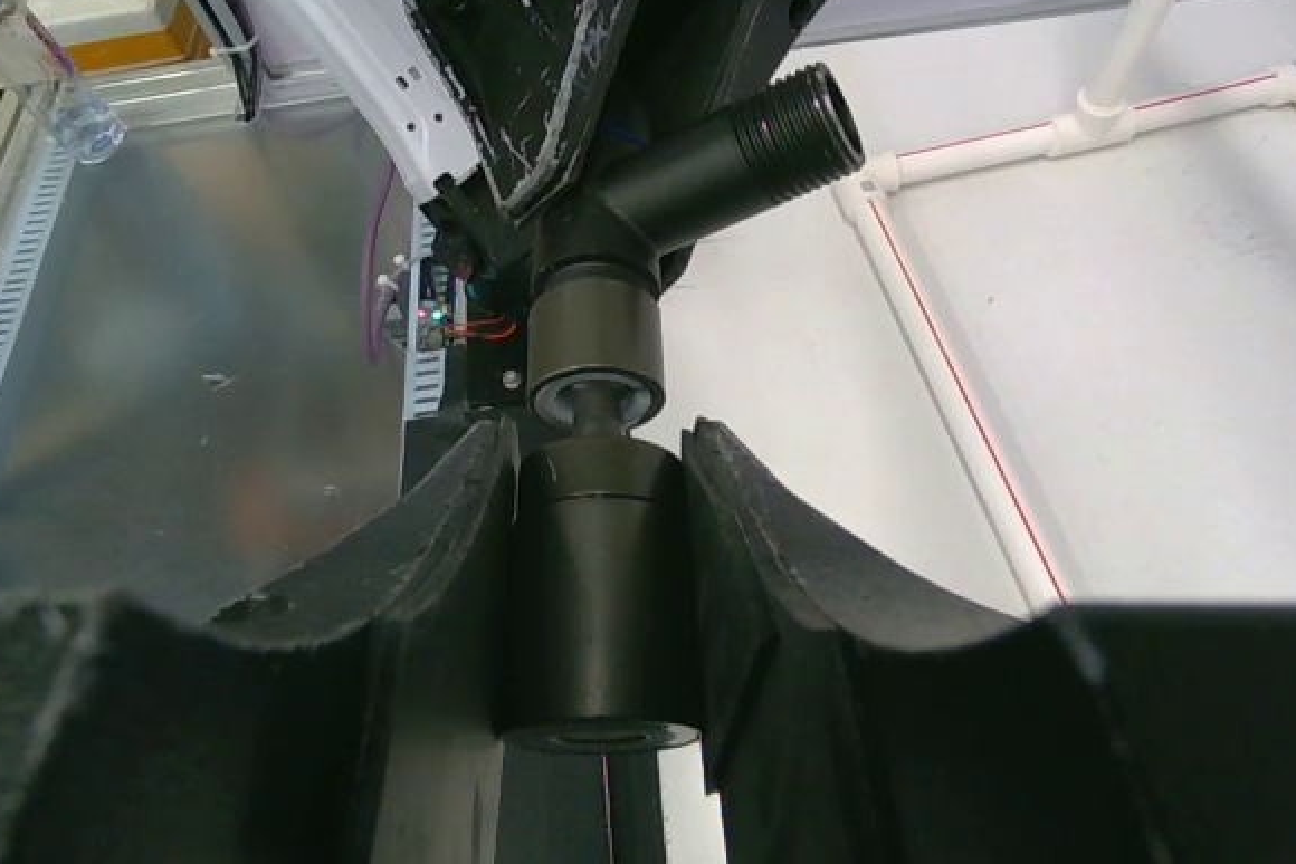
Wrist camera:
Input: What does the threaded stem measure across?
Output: approx. 1.8 centimetres
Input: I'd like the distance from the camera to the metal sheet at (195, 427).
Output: approx. 64.5 centimetres
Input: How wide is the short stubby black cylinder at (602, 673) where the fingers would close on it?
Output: approx. 1.6 centimetres
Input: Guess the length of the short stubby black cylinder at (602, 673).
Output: approx. 4.0 centimetres
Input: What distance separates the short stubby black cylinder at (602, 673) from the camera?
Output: approx. 10.2 centimetres
